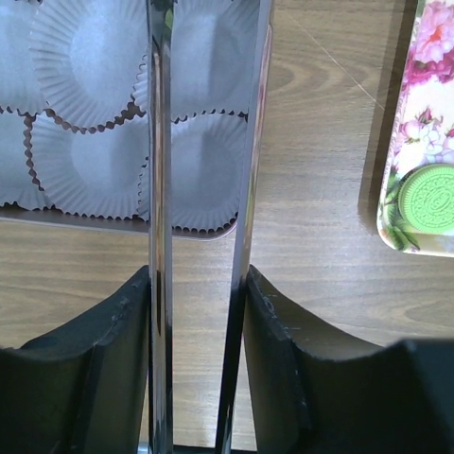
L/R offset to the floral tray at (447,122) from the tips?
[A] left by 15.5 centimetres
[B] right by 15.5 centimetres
[B] right by 15.5 centimetres

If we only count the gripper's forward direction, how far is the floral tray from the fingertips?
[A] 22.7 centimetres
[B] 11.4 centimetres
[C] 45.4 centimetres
[B] 11.4 centimetres

